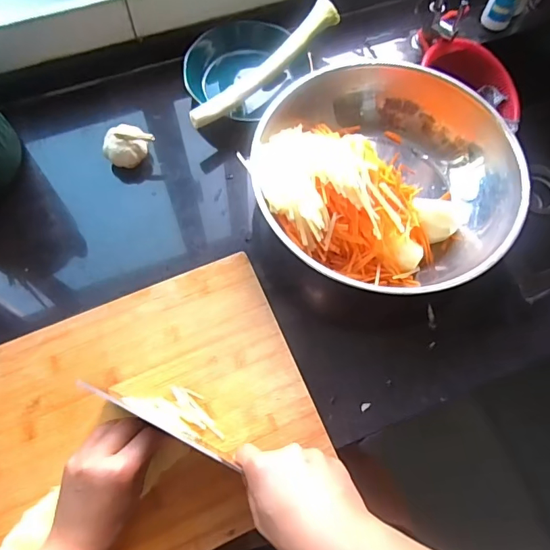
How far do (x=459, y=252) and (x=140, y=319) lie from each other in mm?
383

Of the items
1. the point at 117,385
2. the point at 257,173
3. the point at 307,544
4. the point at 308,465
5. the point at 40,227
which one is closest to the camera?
the point at 307,544

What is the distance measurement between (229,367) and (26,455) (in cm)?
21.4

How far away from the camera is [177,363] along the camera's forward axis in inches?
19.02

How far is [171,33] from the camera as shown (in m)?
0.67

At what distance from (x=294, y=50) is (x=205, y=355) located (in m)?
0.42

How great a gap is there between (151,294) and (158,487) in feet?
0.66

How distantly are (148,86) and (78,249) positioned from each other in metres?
0.30

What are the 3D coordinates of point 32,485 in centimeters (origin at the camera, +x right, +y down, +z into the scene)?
(-23.3, 20.2, 42.9)

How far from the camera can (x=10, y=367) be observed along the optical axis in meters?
0.47

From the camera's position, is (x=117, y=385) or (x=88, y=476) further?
(x=117, y=385)

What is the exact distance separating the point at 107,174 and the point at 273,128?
22.9 centimetres

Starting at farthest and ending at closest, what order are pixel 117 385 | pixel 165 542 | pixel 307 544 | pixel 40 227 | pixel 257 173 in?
pixel 40 227
pixel 257 173
pixel 117 385
pixel 165 542
pixel 307 544

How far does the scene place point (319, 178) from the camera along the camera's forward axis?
49.7 cm

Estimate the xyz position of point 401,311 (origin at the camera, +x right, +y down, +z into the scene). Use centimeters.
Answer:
(16.3, 4.7, 59.2)

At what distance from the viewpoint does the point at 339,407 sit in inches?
19.34

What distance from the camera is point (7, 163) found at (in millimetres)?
568

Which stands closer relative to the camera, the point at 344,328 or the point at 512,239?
the point at 512,239

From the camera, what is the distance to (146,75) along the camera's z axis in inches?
28.99

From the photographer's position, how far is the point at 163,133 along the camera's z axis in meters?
0.65

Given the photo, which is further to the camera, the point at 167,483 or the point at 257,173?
the point at 257,173

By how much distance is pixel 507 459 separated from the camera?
65.15 inches

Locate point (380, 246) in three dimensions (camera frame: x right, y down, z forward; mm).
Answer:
(118, -31, 517)
